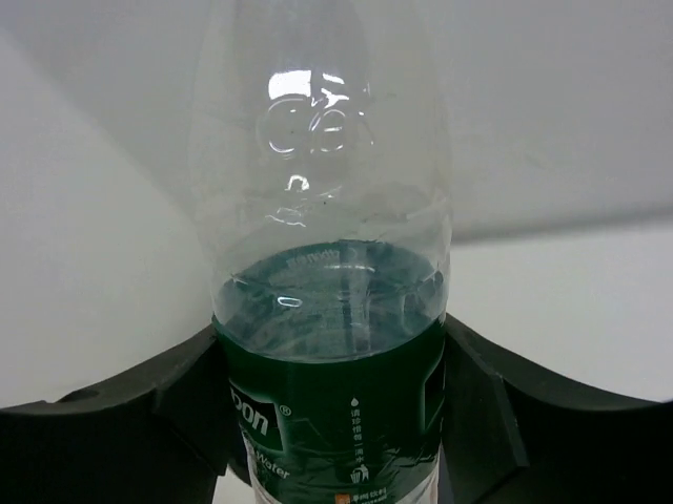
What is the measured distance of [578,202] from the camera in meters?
0.60

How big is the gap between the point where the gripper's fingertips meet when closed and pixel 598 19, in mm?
458

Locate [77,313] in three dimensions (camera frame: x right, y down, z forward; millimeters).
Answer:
(-480, 101, 738)

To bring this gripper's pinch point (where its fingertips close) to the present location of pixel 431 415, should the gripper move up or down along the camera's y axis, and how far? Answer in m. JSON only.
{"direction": "down", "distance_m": 0.020}

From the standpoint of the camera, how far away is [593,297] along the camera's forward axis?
0.53m

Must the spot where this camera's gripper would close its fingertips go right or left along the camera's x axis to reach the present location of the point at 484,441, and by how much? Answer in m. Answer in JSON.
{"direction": "right", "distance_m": 0.034}

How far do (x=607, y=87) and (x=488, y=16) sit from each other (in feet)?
0.52

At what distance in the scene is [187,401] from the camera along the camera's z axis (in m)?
0.09

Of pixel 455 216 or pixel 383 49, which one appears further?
pixel 455 216

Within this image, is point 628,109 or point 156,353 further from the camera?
point 156,353

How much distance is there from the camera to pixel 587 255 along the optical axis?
57.5 centimetres

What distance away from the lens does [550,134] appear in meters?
0.53

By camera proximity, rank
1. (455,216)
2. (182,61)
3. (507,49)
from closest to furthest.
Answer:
(507,49) → (182,61) → (455,216)

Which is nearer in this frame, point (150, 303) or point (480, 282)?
point (480, 282)

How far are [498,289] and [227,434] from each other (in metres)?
0.56

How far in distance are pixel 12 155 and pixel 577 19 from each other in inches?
33.07

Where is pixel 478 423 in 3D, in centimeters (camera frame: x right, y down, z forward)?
(3.1, 3.8, 9.3)

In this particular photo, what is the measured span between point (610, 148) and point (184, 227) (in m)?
0.81

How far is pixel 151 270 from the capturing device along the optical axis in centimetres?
85.4

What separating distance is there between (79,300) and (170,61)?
0.45 metres

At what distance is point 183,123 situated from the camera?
2.361ft

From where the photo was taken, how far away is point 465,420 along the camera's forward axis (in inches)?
4.09

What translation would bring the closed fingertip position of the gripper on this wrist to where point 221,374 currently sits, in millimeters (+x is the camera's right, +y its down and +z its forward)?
(-30, 10, -38)

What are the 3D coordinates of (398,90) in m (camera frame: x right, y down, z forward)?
(0.072, -0.222, 0.548)

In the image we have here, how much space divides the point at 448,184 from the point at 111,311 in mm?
659

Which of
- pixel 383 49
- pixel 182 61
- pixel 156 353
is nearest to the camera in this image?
pixel 383 49

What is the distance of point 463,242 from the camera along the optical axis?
29.11 inches
